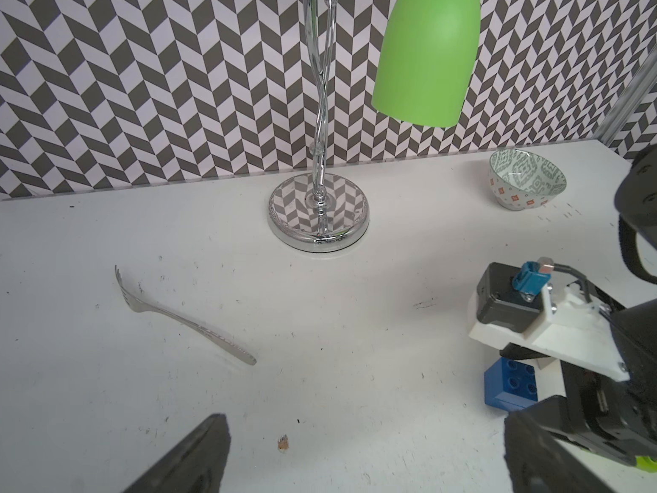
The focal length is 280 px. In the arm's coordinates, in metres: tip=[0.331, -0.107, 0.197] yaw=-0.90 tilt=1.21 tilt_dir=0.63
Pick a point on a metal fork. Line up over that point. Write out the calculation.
Metal fork: at (185, 318)
Where the gripper would land: (330, 483)
Error right in the picture: about -0.157 m
Error up in the picture: about 0.129 m
Picture right, in the arm's axes = (cos(yaw), sin(yaw)) = (cos(-0.90), sin(-0.90)) = (0.622, -0.783)
Picture up, in the arm's axes = (-sin(yaw), cos(yaw)) = (0.783, 0.622)
Move = error right * picture right + error up * picture up = -0.157 * (0.622, -0.783) + 0.129 * (0.783, 0.622) = (0.003, 0.203) m
Goal = tip + move = (0.331, -0.107) + (0.003, 0.203) = (0.334, 0.096) m
Length of the move = sqrt(0.003^2 + 0.203^2) = 0.203 m
Lined up before the move (within 0.02 m)? 0.203 >= 0.02, so no
